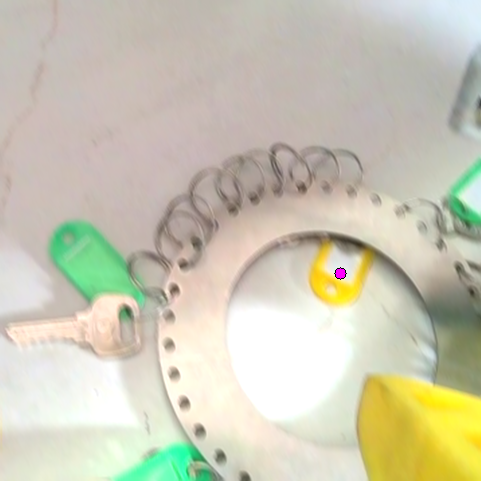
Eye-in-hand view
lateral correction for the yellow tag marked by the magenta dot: Right 7 centimetres
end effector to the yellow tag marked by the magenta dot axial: 13 centimetres
